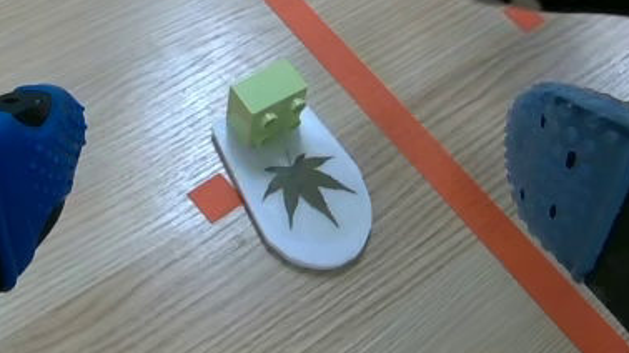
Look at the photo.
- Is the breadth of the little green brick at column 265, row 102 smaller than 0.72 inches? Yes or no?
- no
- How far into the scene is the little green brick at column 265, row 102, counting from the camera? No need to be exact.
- ~12 inches
